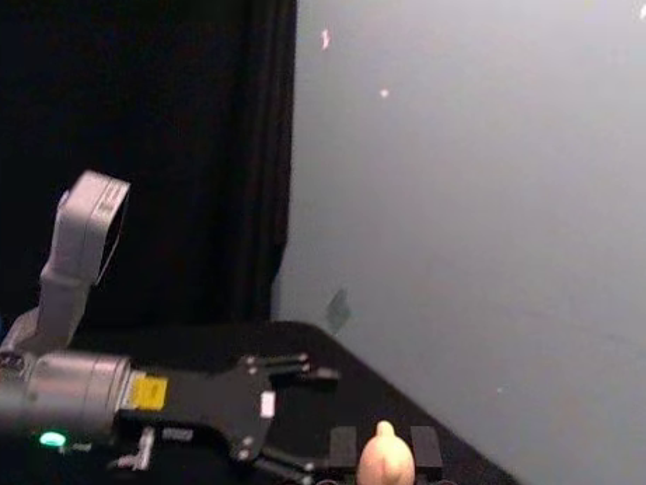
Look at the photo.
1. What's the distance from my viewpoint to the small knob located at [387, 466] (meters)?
0.139 m
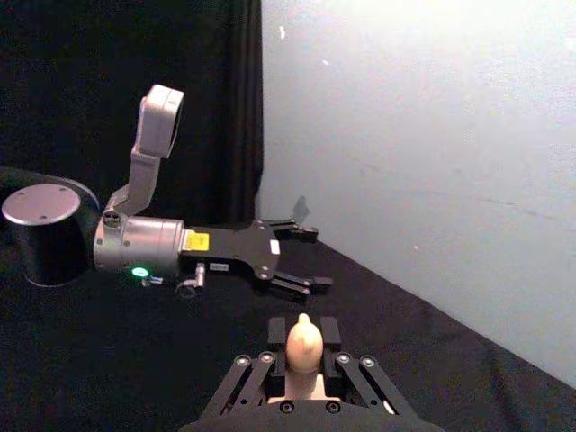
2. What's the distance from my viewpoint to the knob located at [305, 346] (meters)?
0.142 m
